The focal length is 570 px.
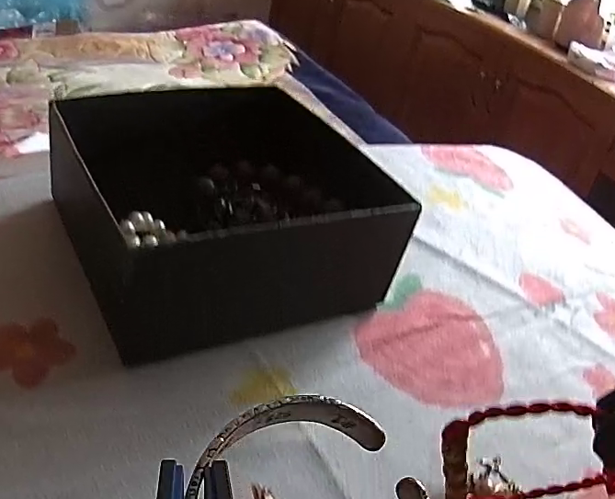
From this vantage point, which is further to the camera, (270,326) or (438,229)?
(438,229)

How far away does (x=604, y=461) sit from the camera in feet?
0.390

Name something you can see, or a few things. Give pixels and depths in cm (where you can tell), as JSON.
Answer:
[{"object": "small green-and-gold trinket", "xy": [495, 481], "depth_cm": 19.1}, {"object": "silver cuff bracelet", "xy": [292, 416]}, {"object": "black box", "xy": [242, 283], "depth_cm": 20.2}]

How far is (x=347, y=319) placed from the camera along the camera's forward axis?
0.251 m

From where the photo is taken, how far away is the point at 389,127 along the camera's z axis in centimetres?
119.3

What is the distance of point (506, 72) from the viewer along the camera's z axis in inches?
56.30

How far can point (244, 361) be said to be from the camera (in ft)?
0.709

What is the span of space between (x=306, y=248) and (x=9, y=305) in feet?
0.401

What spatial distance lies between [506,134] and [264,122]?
4.337 ft

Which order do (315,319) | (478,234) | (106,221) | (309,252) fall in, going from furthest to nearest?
1. (478,234)
2. (315,319)
3. (309,252)
4. (106,221)

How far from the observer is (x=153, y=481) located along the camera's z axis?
0.164 meters

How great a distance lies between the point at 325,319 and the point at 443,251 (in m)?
0.105

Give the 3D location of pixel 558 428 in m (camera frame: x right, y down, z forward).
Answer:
(0.118, 0.075, 0.231)

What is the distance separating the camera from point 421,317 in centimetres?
26.6

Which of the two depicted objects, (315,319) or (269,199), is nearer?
(315,319)

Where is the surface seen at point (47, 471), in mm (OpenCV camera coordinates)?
(-81, 70, 155)

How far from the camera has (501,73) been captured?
1448 mm

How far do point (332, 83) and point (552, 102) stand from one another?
0.570 m
